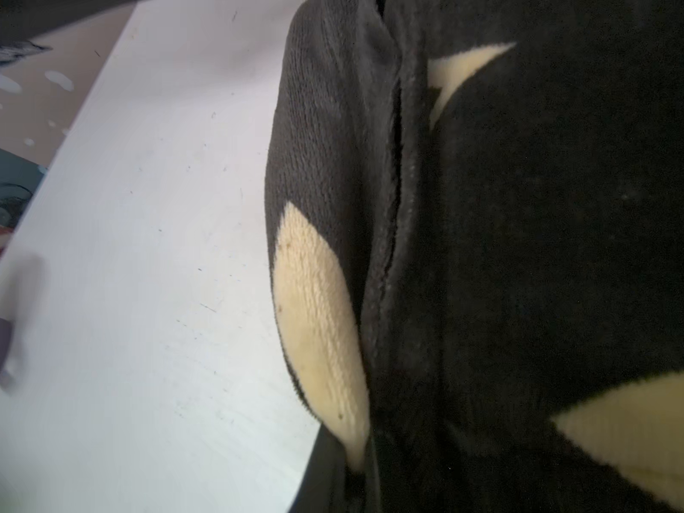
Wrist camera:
Q: What's the depth of the plush located at (563, 223) in this frame? [metres]
A: It's roughly 0.090 meters from the lens.
Q: distance camera the surface at (205, 361)
[metres]
A: About 0.184 meters.
Q: How far away from the viewer does the surface at (581, 39) sit? [metres]
A: Around 0.095 meters.
Q: Give me the range from the camera to the surface at (563, 433). [metres]
A: Close to 0.090 meters.
Q: Range to the surface at (168, 154)? [metres]
A: The camera is 0.263 meters from the surface at (168, 154).
